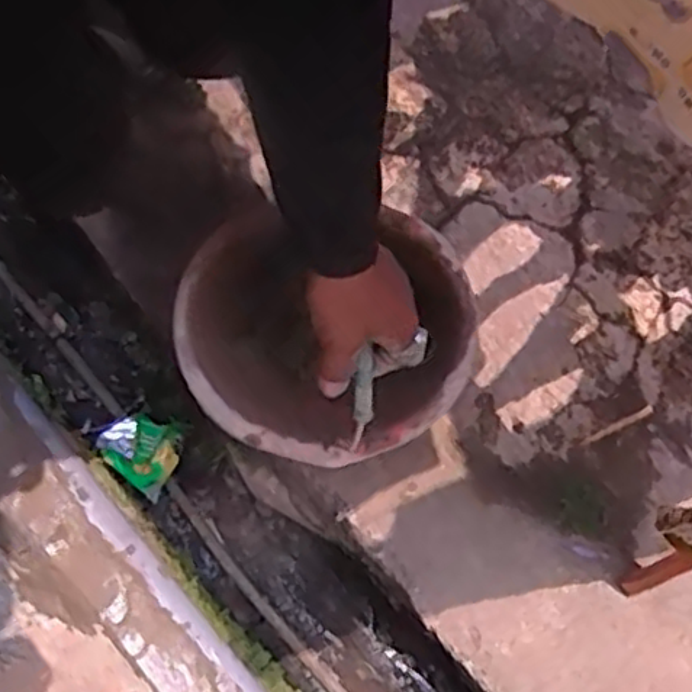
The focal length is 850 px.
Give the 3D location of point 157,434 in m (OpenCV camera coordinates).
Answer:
(-0.296, 0.139, 1.338)

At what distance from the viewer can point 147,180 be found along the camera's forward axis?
117.1 centimetres

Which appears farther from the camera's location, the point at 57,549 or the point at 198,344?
the point at 57,549

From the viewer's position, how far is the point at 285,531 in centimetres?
134.2

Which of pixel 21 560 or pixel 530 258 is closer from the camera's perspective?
pixel 21 560

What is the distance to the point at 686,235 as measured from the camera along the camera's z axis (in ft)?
4.03

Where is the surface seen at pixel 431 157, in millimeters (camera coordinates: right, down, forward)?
(128, -281, 1274)

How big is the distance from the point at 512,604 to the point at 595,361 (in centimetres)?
35.3

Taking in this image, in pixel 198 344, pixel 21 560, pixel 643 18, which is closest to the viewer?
pixel 643 18

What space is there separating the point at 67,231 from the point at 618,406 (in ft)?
2.77

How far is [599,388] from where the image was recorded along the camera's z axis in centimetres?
120.3

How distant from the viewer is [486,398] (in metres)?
1.21

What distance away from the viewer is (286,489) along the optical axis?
1240 mm

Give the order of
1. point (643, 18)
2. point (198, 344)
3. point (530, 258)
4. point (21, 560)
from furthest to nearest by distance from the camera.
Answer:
1. point (530, 258)
2. point (21, 560)
3. point (198, 344)
4. point (643, 18)

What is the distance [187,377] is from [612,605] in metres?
0.67

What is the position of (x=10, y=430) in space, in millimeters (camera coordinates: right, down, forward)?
(-448, 112, 1135)

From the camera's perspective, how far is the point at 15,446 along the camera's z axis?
1.12 m

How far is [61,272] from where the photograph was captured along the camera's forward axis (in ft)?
4.85

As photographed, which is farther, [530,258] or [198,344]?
[530,258]

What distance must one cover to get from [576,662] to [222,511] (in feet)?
1.85

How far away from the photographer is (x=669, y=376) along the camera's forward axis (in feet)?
3.95

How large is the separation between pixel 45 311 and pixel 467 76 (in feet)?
2.55

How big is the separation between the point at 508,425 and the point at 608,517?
7.07 inches
